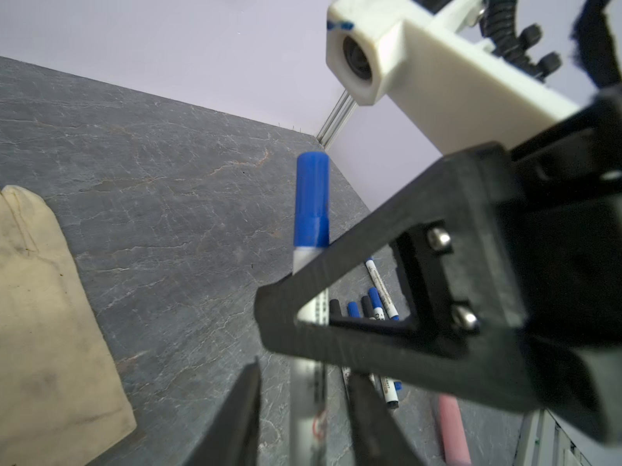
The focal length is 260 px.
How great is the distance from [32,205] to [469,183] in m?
0.327

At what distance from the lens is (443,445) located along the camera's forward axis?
32.6 cm

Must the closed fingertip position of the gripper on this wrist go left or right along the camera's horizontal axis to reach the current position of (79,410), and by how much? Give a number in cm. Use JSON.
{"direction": "left", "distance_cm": 15.0}

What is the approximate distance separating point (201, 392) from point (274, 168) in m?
0.377

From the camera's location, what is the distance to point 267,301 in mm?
90

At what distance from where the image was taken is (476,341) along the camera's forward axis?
0.231 ft

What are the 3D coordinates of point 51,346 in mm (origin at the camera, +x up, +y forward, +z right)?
(-76, 180, -186)

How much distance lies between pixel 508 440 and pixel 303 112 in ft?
2.326

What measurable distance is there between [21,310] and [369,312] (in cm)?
36.2

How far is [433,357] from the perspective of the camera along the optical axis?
7.5 cm

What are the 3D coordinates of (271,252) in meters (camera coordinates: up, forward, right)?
(-0.026, 0.364, -0.055)

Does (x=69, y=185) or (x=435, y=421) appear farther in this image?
(x=435, y=421)

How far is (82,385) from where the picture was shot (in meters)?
0.178

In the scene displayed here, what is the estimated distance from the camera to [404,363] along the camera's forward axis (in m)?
0.077

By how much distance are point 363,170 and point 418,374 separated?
2.223 ft

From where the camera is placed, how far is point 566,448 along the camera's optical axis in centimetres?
46.5

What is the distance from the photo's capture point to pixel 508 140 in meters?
0.089

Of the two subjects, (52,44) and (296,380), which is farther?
(52,44)

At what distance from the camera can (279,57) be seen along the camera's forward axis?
0.539 metres

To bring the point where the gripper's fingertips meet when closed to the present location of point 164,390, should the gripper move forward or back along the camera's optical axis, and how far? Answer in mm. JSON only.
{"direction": "forward", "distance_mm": 111}

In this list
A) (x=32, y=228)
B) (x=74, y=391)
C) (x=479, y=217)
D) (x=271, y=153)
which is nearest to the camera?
(x=479, y=217)

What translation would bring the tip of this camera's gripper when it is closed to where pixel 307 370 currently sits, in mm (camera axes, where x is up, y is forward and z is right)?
(7, -7, 4)

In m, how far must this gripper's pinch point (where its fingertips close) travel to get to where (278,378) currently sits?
0.191

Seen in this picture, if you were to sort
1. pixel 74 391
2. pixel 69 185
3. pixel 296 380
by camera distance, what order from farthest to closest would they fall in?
1. pixel 69 185
2. pixel 74 391
3. pixel 296 380

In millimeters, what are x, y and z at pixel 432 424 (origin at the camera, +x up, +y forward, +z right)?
(-222, 336, 150)

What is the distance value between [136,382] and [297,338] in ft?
0.618
